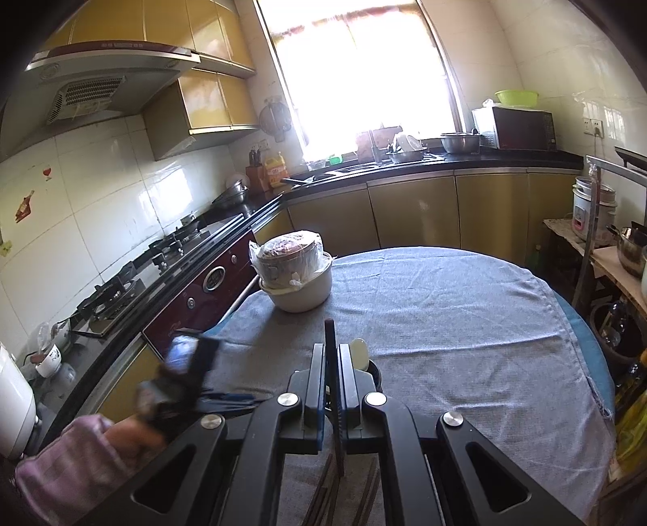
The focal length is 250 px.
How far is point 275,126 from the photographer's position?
58.06 inches

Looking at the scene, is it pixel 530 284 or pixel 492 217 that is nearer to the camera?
pixel 530 284

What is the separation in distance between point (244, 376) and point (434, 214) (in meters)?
1.074

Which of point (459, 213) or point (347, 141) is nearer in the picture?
point (459, 213)

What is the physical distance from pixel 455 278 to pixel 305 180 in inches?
48.08

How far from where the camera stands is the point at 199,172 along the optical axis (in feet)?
4.363

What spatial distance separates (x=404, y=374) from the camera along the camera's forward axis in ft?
1.189

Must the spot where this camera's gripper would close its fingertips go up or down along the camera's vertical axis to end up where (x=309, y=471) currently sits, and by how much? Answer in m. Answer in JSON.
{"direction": "down", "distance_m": 0.212}

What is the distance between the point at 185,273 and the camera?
60.5 centimetres

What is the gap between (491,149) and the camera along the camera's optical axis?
3.440ft

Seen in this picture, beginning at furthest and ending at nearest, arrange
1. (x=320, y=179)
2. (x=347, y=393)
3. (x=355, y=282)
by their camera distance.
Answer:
(x=320, y=179) > (x=355, y=282) > (x=347, y=393)

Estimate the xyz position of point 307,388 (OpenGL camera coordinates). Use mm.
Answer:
(-8, -38, -86)

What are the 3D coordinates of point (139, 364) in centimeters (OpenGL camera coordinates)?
(-43.3, -18.2, -42.7)

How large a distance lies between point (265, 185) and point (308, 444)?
5.909 feet

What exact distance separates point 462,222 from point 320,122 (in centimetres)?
119.3

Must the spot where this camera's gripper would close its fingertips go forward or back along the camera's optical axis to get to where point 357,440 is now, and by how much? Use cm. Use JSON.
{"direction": "back", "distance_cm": 6.2}

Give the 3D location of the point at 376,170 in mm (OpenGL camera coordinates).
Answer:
(234, 552, -1089)

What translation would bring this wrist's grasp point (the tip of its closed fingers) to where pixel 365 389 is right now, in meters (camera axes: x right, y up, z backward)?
(0.013, -0.003, 0.041)

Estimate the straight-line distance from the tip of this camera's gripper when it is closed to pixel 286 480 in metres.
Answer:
0.267

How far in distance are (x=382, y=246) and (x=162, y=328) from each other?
105.9 centimetres

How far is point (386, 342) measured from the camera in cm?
43.4

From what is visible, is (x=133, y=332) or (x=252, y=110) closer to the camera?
(x=133, y=332)

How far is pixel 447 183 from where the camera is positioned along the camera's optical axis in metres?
0.998

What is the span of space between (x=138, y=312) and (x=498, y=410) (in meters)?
0.715

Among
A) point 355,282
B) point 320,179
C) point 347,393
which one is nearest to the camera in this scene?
point 347,393

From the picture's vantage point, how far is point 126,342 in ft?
1.324

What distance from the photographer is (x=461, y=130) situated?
130.6 cm
